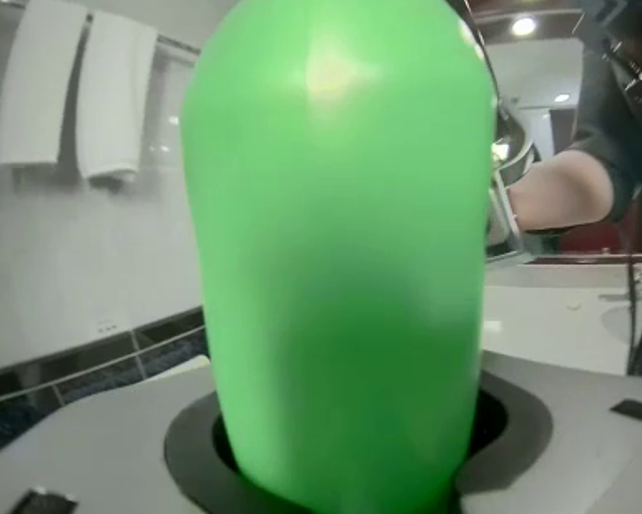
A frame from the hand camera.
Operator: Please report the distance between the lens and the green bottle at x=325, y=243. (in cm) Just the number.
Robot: 4.8
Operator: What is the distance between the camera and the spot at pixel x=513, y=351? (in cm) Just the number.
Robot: 51.4
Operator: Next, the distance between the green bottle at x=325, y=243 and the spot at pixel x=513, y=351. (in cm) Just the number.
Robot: 70.9
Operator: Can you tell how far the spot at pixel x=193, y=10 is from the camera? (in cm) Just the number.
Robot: 53.0
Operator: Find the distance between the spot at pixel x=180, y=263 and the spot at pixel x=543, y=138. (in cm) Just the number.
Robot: 264.7
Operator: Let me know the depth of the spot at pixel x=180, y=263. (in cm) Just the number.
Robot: 69.1
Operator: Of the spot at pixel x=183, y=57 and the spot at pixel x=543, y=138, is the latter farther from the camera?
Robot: yep
